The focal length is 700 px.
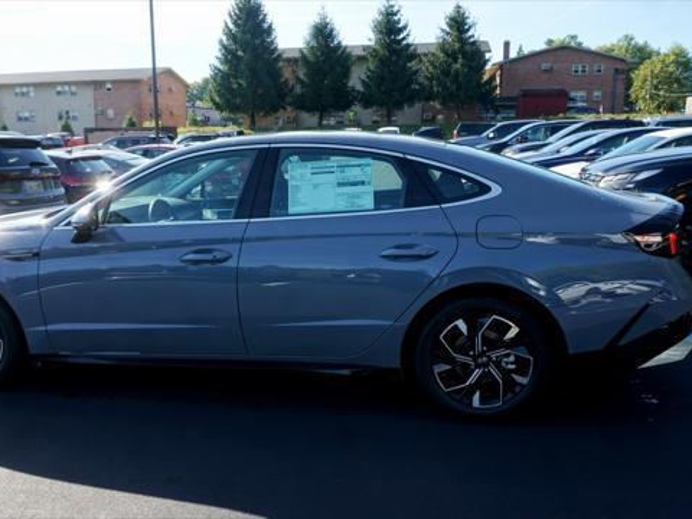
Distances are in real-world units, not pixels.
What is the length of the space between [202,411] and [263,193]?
136 centimetres

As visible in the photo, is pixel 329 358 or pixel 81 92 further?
pixel 81 92

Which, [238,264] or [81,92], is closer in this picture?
[238,264]

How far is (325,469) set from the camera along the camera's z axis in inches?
137

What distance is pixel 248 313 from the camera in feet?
13.1

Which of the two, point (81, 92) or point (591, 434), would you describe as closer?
point (591, 434)

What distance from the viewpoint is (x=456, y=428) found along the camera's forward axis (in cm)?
394

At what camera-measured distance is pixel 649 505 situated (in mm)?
3164

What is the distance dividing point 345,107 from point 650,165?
169 ft

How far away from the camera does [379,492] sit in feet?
10.7

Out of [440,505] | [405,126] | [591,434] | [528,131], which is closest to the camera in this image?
[440,505]

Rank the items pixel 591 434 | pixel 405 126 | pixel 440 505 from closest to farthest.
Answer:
1. pixel 440 505
2. pixel 591 434
3. pixel 405 126

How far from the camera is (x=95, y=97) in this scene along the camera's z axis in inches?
2805

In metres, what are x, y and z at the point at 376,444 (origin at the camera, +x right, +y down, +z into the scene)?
(0.16, 0.99, 3.76)

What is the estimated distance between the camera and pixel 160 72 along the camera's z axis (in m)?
73.9

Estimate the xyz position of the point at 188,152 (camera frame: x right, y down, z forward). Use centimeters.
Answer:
(-98, -67, 429)

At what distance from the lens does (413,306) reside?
153 inches

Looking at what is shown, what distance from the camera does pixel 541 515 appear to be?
10.1 feet

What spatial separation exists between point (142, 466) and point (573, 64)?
236ft

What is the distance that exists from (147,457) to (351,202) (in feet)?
5.83

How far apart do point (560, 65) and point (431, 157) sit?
6948 centimetres

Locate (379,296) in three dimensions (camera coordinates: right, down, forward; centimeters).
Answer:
(19, 20, 389)

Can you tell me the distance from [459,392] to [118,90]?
7303 centimetres
